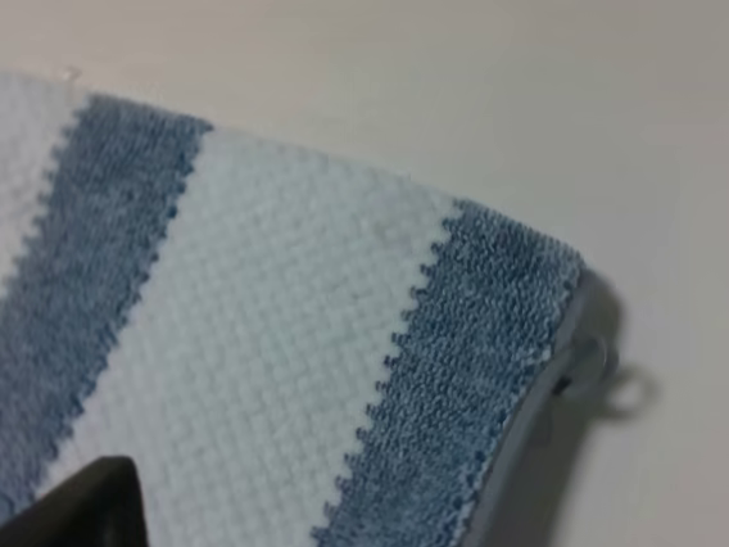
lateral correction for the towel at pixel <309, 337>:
left
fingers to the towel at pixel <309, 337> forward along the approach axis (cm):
13.8
